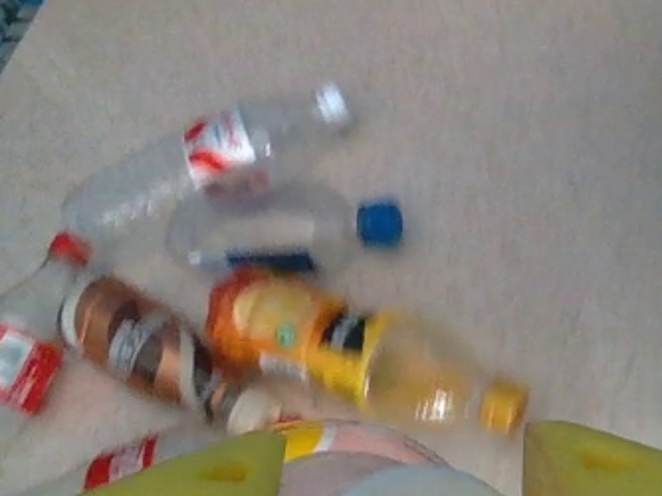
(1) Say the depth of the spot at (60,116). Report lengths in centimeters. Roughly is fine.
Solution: 75 cm
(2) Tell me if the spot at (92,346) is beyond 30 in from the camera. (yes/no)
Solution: No
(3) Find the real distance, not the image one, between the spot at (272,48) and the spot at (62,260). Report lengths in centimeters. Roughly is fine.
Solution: 25 cm
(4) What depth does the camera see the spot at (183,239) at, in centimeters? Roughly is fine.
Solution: 55 cm
